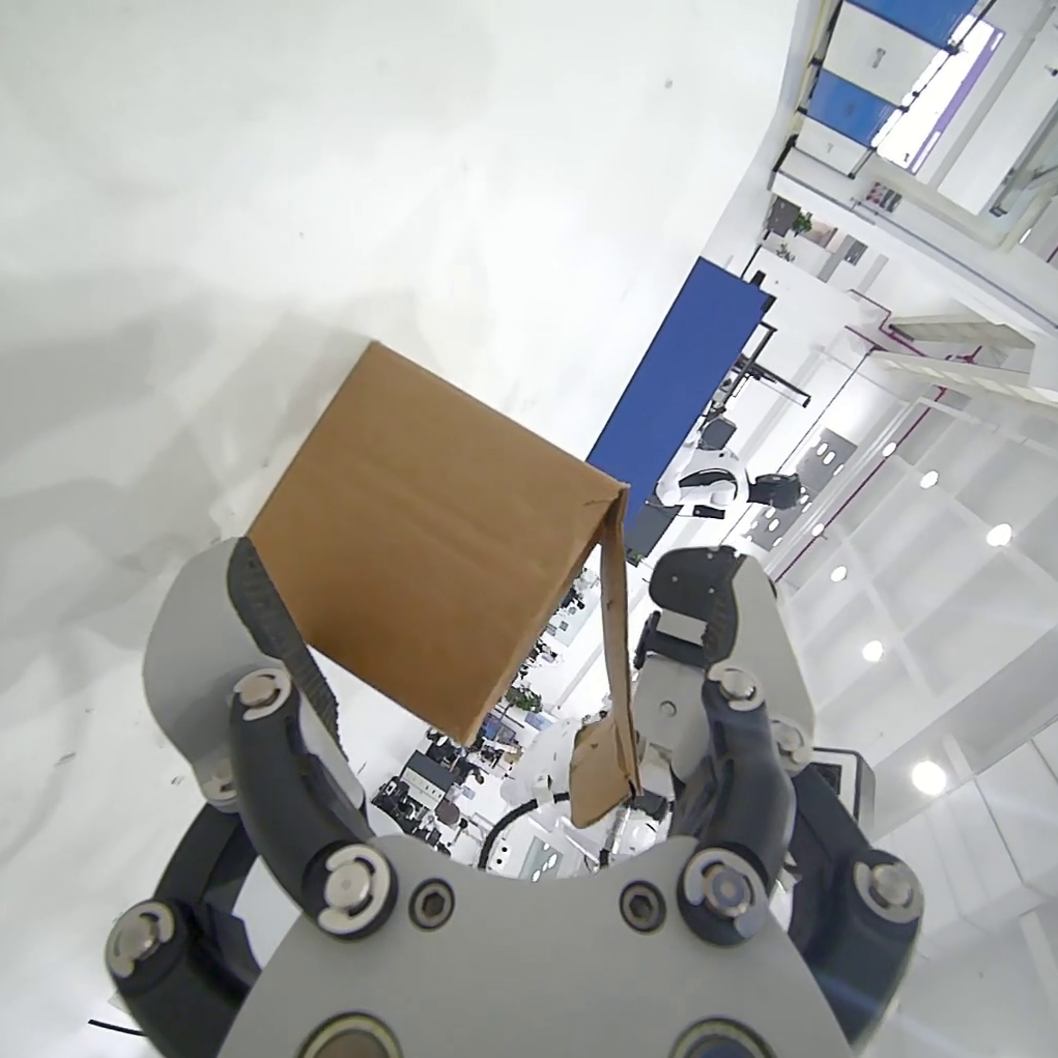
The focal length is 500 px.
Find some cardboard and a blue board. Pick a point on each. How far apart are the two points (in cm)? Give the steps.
Cardboard: pixel (422, 537), depth: about 13.2 cm
Blue board: pixel (840, 104), depth: about 428.6 cm
Gap across the image: about 515.2 cm
Depth gap = 428.6 - 13.2 = 415.4 cm
Straight-line distance = sqrt(gap across the image^2 + depth gap^2) = sqrt(515.2^2 + 415.4^2) = 661.8 cm
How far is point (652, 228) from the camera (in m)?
0.33
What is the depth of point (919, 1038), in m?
3.81
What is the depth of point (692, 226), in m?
0.45
